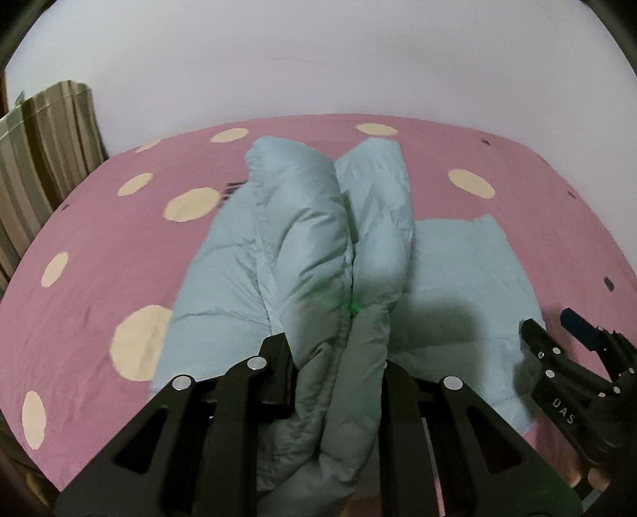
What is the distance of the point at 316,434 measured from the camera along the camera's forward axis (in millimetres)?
61

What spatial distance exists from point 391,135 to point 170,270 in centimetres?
56.0

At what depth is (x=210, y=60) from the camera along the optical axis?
529 mm

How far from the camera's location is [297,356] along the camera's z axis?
7.8 cm

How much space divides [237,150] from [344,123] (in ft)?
0.981

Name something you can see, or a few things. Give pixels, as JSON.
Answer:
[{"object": "pale blue padded jacket", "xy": [457, 278]}, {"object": "pink sheet", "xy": [99, 238]}, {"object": "striped curtain", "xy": [43, 146]}]

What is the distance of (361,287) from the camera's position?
10.0cm

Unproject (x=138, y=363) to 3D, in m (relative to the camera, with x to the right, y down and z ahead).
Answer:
(-0.190, 0.109, 0.189)

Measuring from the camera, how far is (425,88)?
60.7cm

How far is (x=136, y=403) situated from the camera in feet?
0.519

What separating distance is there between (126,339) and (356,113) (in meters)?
0.803

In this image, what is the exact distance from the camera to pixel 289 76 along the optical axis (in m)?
0.598

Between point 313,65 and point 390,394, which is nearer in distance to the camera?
point 390,394

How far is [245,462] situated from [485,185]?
0.543m

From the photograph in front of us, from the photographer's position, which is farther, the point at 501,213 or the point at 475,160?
the point at 475,160

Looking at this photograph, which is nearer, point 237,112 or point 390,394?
point 390,394

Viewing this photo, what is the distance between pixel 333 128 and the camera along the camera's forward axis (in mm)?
574

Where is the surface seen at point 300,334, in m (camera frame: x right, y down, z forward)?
(-0.007, 0.026, 0.082)
